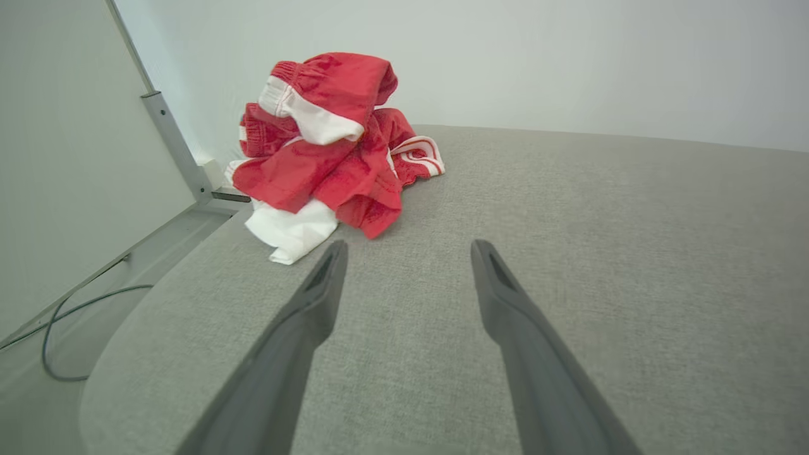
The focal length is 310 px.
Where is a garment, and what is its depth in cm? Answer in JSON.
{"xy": [338, 152], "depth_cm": 25.8}
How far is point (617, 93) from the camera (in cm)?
54.2
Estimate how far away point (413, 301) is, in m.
0.22
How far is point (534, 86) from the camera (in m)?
0.57
